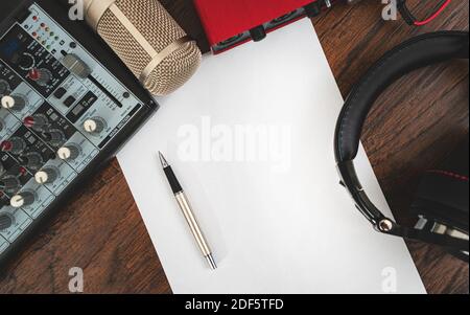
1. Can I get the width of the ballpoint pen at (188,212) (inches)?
0.4 in.
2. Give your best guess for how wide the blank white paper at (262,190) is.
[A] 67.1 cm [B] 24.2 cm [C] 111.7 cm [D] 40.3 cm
B
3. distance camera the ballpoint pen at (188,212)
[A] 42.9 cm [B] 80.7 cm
B
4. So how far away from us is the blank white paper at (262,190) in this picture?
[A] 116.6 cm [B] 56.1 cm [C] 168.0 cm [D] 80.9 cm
D
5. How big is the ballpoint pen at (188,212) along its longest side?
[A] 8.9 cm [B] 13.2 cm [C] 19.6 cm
B
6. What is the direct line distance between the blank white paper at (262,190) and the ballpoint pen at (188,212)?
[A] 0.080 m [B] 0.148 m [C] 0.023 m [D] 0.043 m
A
